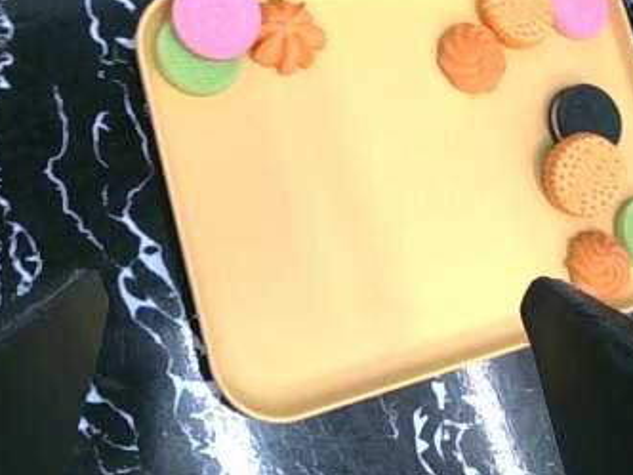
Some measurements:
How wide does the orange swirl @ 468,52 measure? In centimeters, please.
3.8 centimeters
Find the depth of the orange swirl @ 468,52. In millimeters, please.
421 millimeters
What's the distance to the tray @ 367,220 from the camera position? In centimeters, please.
39.1 centimeters
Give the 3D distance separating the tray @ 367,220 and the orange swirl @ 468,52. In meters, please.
0.115 meters
